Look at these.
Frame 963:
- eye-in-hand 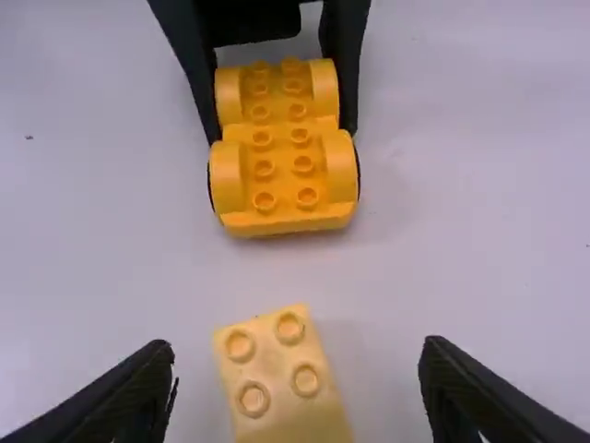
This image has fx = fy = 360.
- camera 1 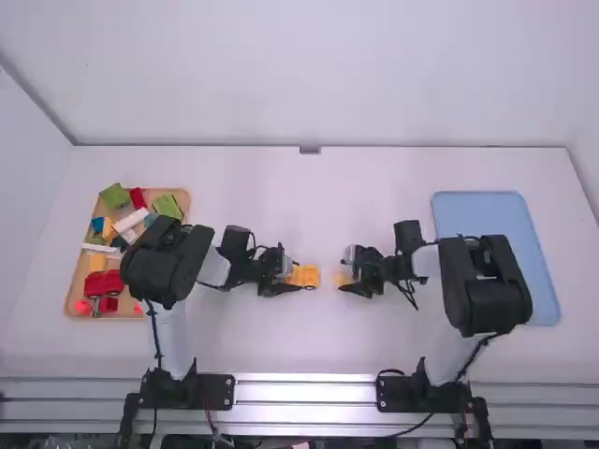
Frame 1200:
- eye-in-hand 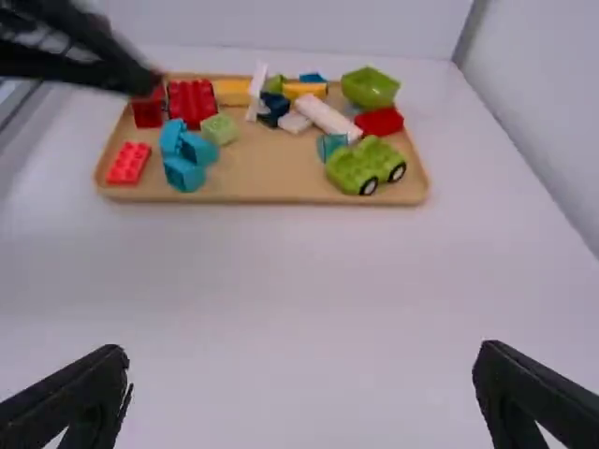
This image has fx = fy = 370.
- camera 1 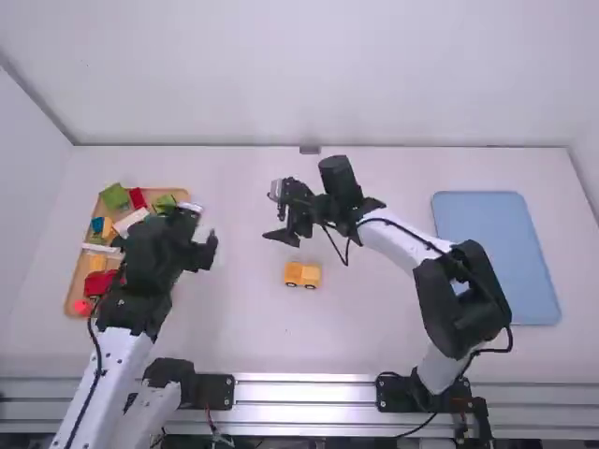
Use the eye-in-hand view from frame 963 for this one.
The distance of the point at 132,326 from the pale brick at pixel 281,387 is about 68 mm.
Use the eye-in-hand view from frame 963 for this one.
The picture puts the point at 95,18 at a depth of 250 mm.
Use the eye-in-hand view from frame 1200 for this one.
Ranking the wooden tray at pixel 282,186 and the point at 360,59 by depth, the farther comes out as the point at 360,59.
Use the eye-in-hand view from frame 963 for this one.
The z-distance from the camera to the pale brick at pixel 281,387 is 105 mm.
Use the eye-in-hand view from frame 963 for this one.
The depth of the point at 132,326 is 138 mm.
